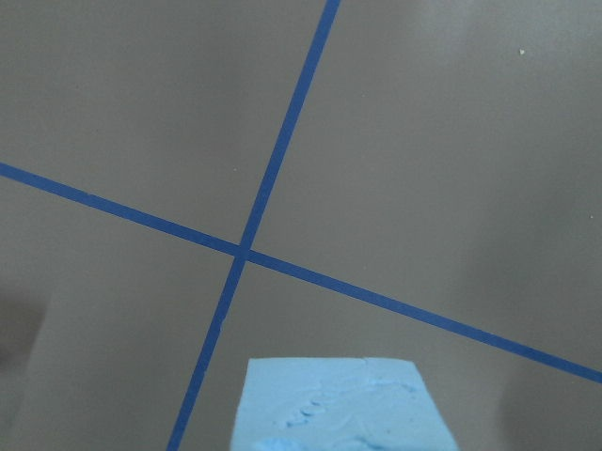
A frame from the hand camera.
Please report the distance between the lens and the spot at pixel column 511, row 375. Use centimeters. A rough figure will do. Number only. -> 39
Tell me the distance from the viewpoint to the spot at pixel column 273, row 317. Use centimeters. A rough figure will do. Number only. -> 37
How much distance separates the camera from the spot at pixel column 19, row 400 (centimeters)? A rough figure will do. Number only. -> 38
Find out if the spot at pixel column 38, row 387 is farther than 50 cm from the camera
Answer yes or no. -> no
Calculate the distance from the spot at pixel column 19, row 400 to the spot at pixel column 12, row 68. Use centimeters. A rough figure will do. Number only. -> 28
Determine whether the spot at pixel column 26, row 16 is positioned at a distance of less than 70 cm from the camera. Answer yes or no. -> yes
